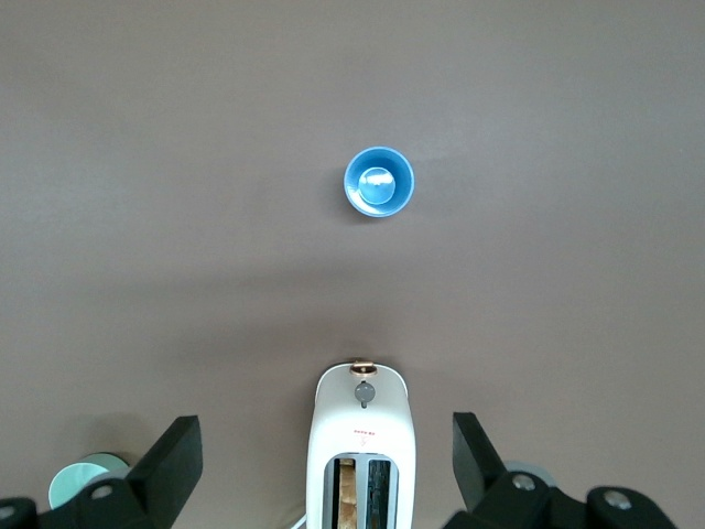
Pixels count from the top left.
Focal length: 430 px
Q1. Guess how far the toaster at (364, 446) is from the lens. [cm]
A1. 51.8

Q2. Guess how far point (566, 31) is from the lens. [cm]
A2. 57.3

Q3. Guess how far point (421, 421) is from the lens. [cm]
A3. 66.1

Q4. Guess how far point (42, 25) is from the lens. [cm]
A4. 59.1

